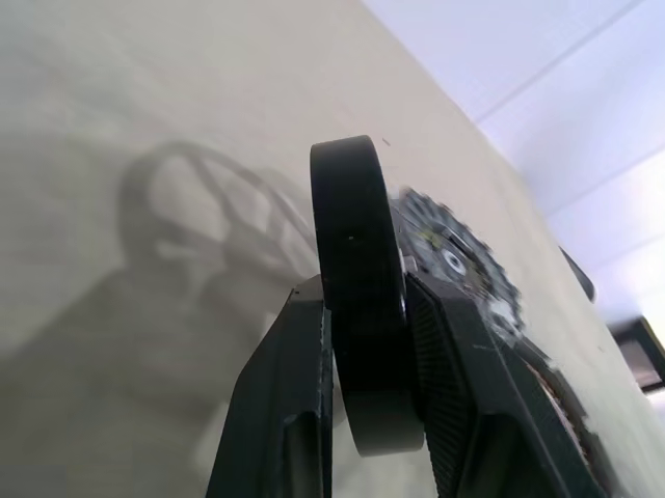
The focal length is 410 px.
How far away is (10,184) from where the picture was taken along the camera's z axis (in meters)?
0.093

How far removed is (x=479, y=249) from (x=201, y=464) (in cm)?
21.5

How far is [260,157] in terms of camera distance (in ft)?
0.568

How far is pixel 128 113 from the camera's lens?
0.427 feet

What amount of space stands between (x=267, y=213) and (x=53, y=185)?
73 millimetres

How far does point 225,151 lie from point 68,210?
0.069m

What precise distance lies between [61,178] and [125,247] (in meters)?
0.023

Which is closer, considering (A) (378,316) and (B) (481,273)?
(A) (378,316)

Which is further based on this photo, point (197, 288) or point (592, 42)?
point (592, 42)

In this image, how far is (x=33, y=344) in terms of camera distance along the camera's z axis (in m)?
0.081

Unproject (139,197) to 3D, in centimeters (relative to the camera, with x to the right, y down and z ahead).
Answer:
(-5.6, -1.6, 11.8)

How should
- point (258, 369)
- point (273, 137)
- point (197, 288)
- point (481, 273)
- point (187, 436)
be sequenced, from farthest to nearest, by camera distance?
point (481, 273) → point (273, 137) → point (197, 288) → point (187, 436) → point (258, 369)

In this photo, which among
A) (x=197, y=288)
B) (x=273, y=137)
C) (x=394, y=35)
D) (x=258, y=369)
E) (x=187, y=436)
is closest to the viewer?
(x=258, y=369)

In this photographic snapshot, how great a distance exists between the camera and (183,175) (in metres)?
0.135

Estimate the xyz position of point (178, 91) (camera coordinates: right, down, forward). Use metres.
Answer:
(-0.059, -0.061, 0.154)

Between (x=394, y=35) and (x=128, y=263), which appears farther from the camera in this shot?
(x=394, y=35)

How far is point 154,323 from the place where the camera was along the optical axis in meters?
0.101

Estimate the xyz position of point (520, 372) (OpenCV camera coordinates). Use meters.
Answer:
(0.031, 0.020, 0.066)

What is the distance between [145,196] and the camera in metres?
0.119

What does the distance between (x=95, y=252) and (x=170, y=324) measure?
0.084 feet

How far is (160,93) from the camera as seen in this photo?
0.478 ft

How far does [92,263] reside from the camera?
0.321 feet

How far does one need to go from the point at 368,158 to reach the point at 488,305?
16.2 centimetres
